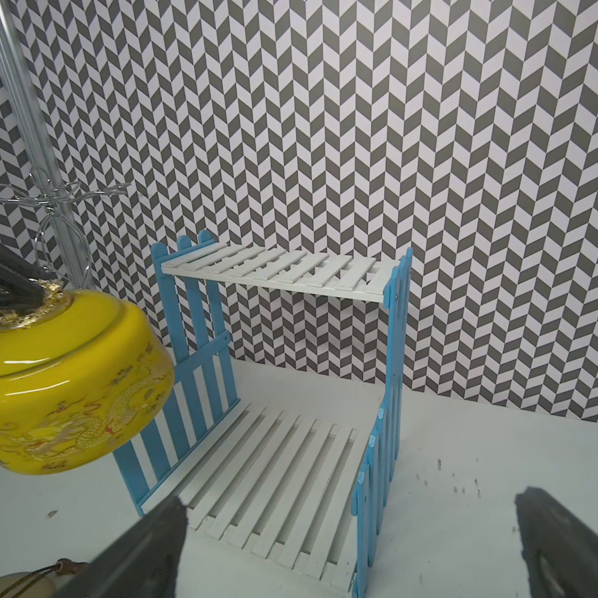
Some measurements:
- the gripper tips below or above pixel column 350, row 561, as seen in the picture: above
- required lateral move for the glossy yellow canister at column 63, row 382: left
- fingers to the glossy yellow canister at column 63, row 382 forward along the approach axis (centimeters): 12.1
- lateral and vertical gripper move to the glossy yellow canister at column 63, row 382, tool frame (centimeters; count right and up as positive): [-18.8, -5.5]
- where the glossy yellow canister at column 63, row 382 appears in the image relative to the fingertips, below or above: above
